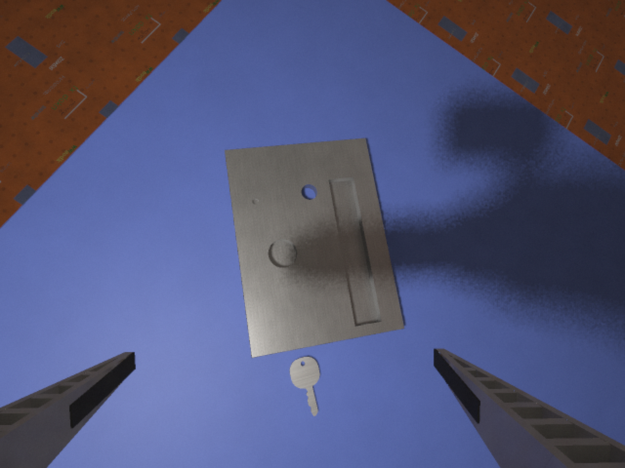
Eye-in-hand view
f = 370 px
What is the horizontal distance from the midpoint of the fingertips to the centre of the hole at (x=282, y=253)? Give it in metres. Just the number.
0.07

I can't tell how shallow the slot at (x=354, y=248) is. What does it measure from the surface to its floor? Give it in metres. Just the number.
0.01

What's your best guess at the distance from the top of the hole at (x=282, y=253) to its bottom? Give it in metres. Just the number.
0.01

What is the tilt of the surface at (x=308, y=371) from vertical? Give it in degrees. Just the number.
90

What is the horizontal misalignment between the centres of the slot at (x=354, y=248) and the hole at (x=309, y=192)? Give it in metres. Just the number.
0.07

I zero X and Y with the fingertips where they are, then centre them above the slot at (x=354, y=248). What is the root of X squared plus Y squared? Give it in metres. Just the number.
0.11

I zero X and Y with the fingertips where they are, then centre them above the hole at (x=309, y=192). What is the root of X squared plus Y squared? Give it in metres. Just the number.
0.13

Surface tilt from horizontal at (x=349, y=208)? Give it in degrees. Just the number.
0

